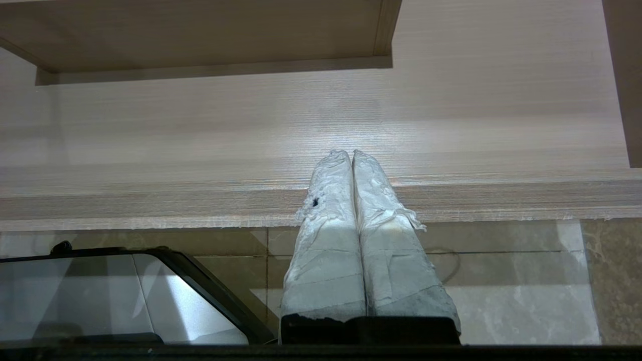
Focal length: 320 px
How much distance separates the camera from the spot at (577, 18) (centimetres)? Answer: 33.6 centimetres.
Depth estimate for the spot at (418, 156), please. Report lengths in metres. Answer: 0.324 metres.
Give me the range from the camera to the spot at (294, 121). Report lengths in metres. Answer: 0.339 metres.
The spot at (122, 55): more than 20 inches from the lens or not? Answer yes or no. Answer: No.
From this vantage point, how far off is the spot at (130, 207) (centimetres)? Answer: 31.4 centimetres.
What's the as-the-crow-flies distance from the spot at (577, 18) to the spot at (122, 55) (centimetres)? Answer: 47.4 centimetres.
